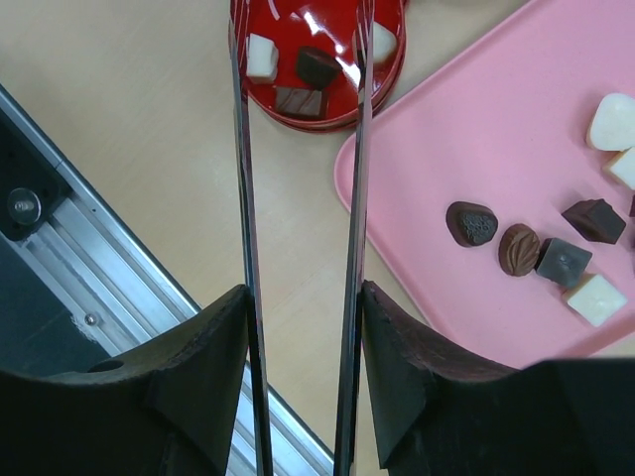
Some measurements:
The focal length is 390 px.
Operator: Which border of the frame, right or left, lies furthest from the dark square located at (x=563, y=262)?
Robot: Left
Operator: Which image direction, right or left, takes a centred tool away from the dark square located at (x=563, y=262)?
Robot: Left
